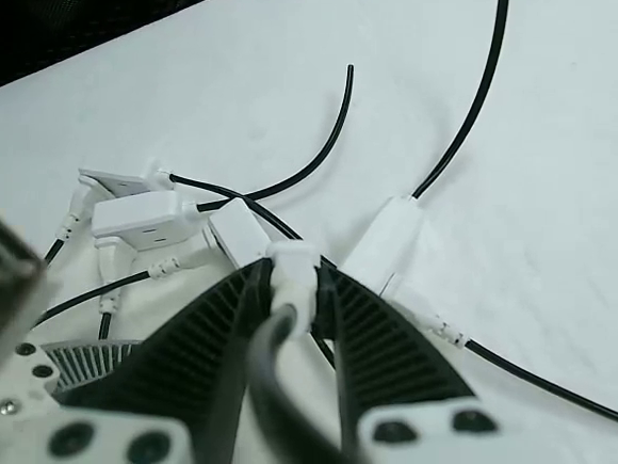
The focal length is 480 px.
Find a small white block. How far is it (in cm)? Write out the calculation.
Pixel: (241, 230)
Edges: (221, 245), (257, 222)
Size in pixels = sqrt((257 - 221)^2 + (245 - 222)^2) = 43 px
Actual size: about 2.0 cm
Depth = focal length * actual size / size in pixels = 480 * 2.0 / 43 = 22.3 cm
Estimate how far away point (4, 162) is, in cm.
35.1
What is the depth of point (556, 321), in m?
0.198
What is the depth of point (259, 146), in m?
0.288
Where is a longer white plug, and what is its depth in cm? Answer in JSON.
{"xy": [387, 241], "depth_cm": 21.6}
